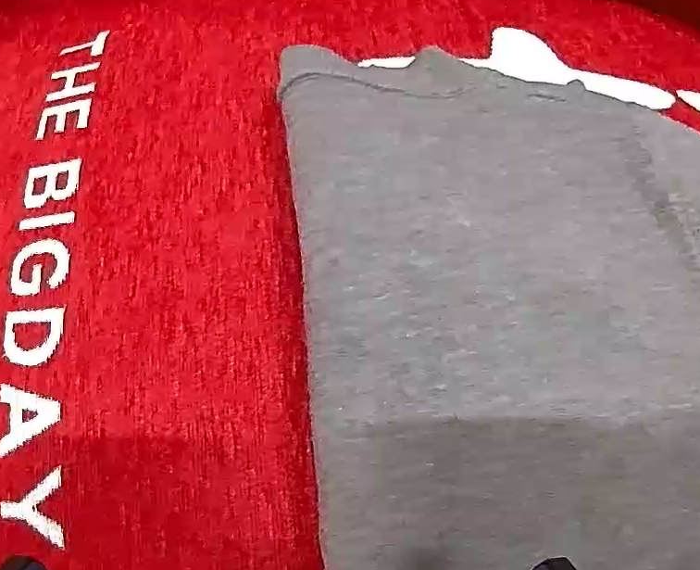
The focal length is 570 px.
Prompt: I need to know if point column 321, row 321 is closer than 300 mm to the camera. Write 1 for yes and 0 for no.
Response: 1

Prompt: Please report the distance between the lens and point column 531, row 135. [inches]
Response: 9 in

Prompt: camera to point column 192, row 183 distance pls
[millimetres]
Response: 255 mm

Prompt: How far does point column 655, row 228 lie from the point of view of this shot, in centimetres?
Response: 20 cm

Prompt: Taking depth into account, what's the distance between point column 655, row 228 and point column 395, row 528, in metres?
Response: 0.15 m

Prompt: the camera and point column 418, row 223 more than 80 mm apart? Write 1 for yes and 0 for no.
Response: 1

